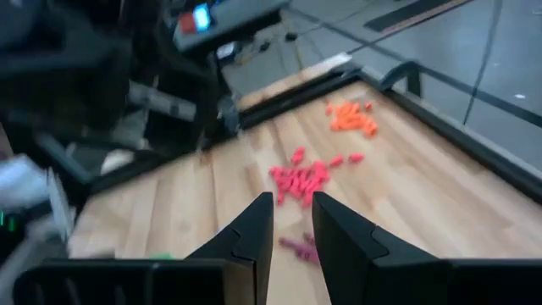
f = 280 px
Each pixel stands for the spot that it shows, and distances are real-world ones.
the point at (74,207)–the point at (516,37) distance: 2.851 metres.
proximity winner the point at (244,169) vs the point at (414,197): The point at (414,197).
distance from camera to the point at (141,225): 0.522 metres.
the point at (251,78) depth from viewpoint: 3.007 metres.
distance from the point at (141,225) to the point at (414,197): 0.471 metres.
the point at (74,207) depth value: 0.646 metres.
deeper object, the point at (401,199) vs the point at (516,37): The point at (516,37).
